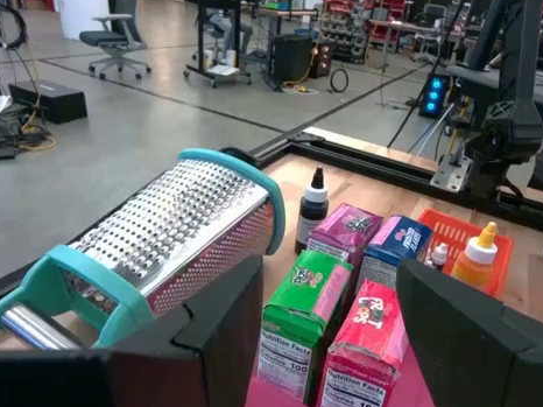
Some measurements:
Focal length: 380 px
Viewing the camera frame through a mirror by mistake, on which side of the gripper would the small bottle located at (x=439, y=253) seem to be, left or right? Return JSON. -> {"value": "left"}
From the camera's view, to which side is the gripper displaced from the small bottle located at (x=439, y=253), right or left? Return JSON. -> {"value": "left"}
